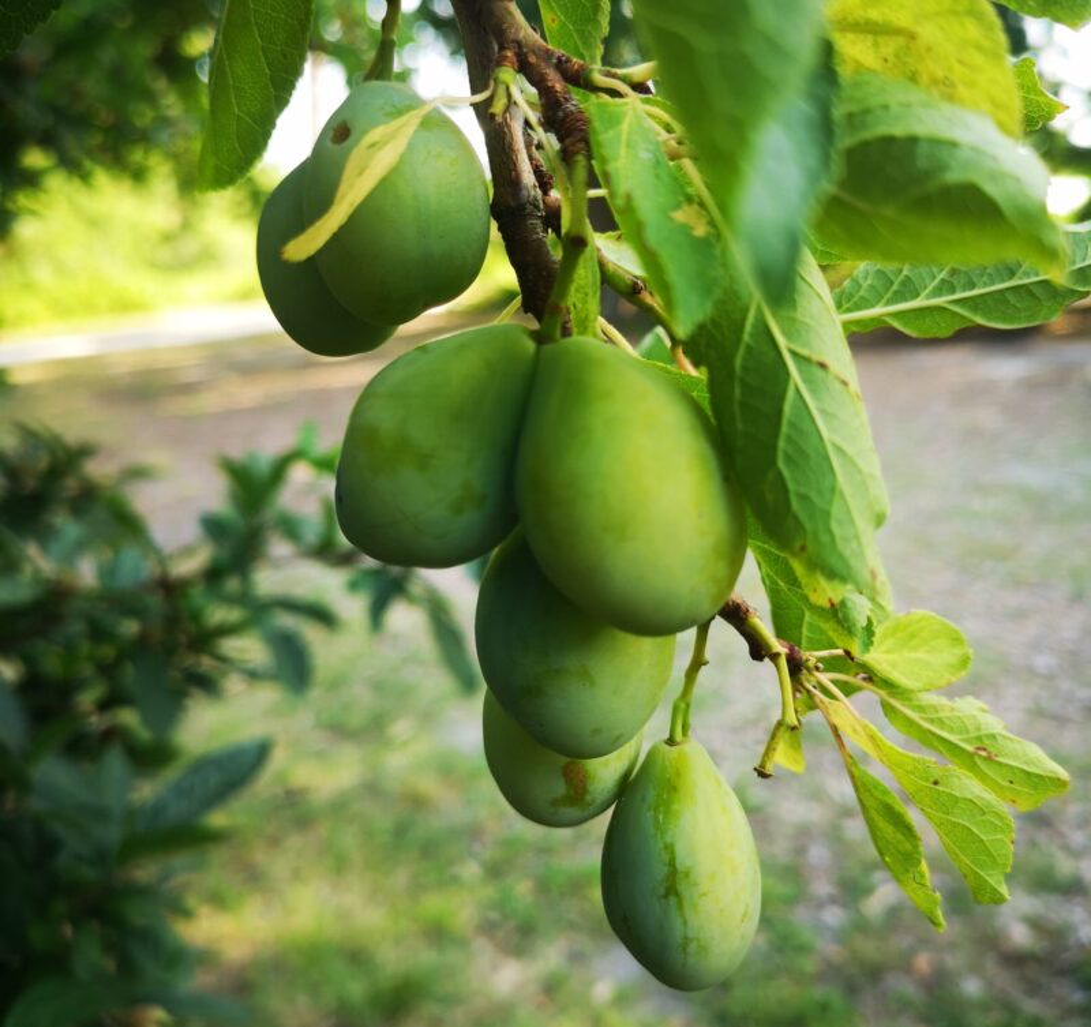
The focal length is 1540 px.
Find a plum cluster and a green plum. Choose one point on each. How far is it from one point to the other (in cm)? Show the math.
Plum cluster: pixel (546, 527), depth ≈ 21.6 cm
Green plum: pixel (625, 491), depth ≈ 21.3 cm
Offset in the image plane ≈ 1.2 cm
Depth offset = 21.6 - 21.3 = 0.3 cm
Total distance = √(offset in the image plane² + depth offset²) = √(1.2² + 0.3²) = 1.2 cm
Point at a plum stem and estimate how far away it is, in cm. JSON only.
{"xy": [569, 248], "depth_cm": 21.8}
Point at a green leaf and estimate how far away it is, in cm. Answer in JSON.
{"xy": [798, 430], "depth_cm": 20.9}
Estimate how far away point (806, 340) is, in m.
0.212
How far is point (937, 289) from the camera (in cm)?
28.8
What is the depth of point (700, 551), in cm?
21.5
